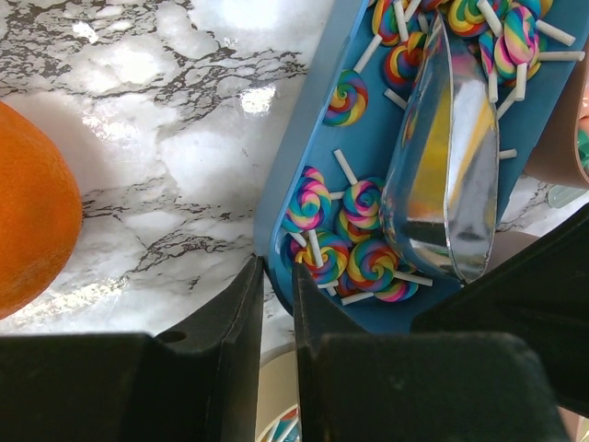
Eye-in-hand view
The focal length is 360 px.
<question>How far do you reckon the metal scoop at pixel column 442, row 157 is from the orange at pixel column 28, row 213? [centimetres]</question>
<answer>13.5 cm.</answer>
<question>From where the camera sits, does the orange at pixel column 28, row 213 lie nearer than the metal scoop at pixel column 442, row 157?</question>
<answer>Yep.</answer>
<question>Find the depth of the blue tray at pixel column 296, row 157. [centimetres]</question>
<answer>13.8 cm.</answer>
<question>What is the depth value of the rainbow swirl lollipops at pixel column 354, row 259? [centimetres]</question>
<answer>17.0 cm.</answer>
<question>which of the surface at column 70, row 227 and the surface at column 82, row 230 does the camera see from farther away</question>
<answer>The surface at column 82, row 230.</answer>
